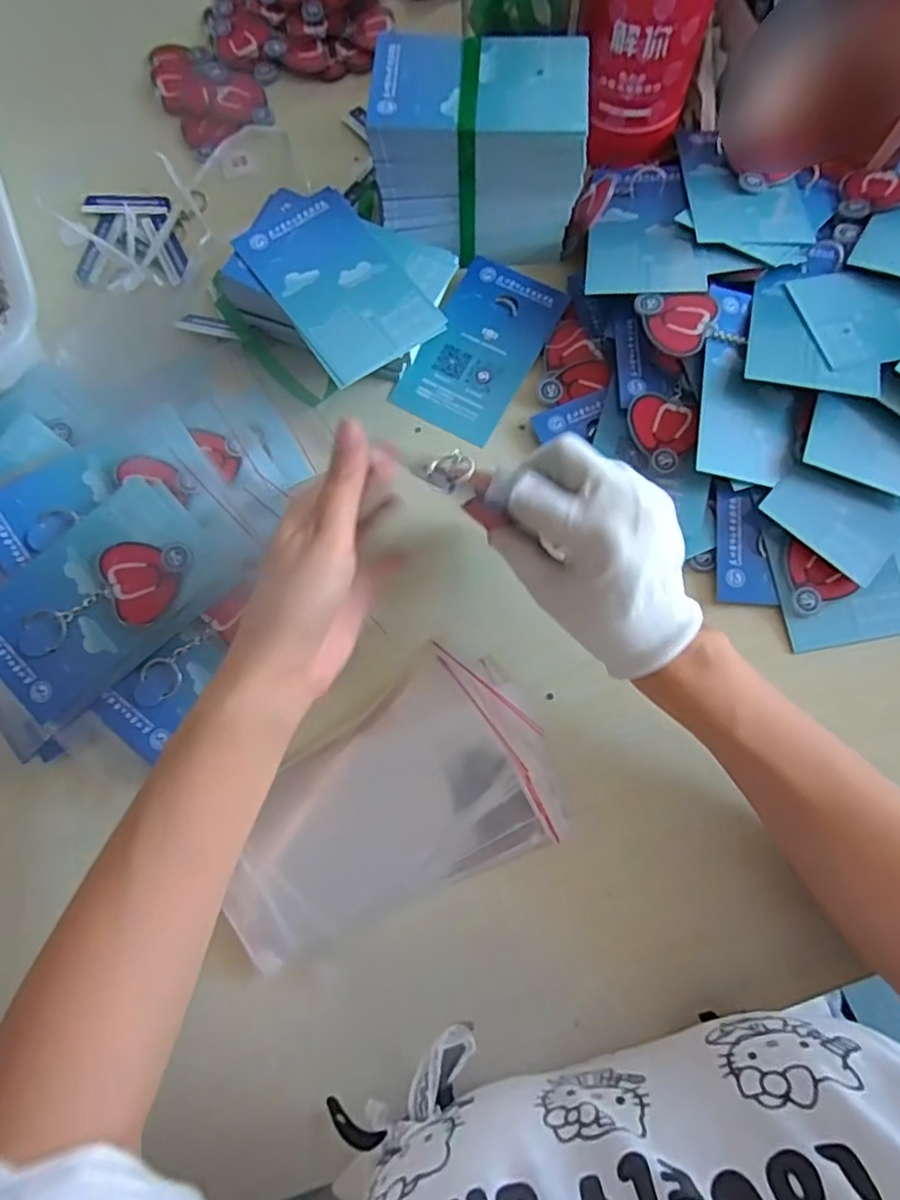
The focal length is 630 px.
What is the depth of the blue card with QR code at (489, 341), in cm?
46.1
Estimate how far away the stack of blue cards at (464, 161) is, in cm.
44.2
